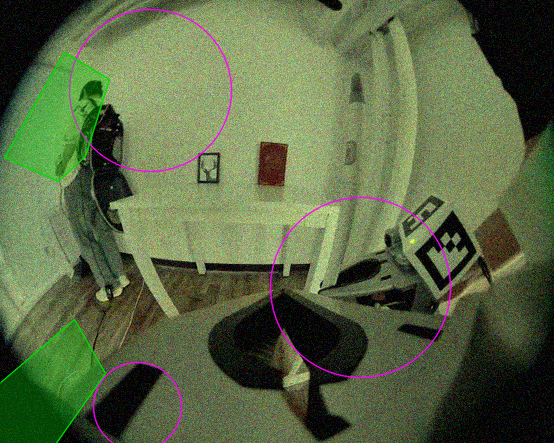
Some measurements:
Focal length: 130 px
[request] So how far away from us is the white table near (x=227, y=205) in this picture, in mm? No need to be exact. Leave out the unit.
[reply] 310
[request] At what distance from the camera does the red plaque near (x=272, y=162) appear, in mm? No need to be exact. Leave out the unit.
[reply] 794
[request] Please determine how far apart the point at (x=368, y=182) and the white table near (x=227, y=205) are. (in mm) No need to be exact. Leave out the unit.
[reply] 741
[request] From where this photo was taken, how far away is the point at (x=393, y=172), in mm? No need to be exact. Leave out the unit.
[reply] 468
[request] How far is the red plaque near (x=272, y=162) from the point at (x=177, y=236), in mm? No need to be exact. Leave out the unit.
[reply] 938
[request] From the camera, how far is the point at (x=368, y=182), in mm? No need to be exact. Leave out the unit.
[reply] 647
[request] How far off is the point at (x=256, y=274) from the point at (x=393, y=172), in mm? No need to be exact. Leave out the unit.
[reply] 1194
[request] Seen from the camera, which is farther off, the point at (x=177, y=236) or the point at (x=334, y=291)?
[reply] point at (x=177, y=236)
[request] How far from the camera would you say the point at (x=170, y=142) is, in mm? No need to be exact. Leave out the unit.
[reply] 671
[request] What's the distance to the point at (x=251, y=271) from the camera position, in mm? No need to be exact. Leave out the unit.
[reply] 1117
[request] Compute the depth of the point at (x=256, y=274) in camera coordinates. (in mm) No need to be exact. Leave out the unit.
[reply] 1105
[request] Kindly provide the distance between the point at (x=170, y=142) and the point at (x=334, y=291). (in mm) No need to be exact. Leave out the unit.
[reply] 1187
